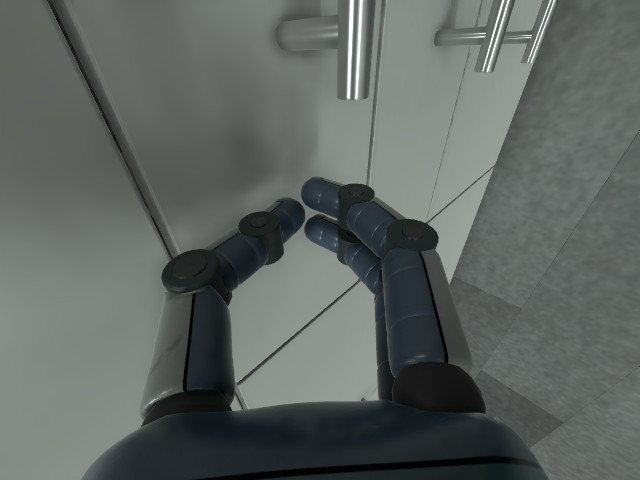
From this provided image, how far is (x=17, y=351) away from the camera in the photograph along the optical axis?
0.285 feet

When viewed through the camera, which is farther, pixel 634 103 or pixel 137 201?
pixel 634 103

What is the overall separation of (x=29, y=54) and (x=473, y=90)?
13.36 inches

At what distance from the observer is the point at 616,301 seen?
1.922ft

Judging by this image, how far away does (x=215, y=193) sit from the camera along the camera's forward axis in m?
0.115

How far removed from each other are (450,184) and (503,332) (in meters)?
0.714

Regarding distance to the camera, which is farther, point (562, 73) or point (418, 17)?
point (562, 73)

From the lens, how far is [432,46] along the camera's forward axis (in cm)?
19.0

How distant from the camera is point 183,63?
0.288ft

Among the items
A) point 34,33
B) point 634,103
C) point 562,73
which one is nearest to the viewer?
point 34,33

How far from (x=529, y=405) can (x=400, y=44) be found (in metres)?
1.172

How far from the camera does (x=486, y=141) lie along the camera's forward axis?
39.5cm

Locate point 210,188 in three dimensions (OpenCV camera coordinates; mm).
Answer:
(-47, -22, 112)

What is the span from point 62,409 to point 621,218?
832 millimetres

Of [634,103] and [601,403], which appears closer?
[634,103]

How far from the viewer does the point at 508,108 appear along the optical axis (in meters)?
0.410

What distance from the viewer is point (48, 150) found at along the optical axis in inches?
2.90

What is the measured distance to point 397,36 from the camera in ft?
0.521

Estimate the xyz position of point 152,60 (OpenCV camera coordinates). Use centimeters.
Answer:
(-5.3, -5.7, 8.2)

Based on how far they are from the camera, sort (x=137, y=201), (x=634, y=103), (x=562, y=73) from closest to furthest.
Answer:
(x=137, y=201)
(x=634, y=103)
(x=562, y=73)

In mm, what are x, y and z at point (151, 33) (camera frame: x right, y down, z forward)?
(-51, -63, 79)

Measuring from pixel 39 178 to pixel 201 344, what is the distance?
0.226 ft

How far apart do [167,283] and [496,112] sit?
46.3 centimetres
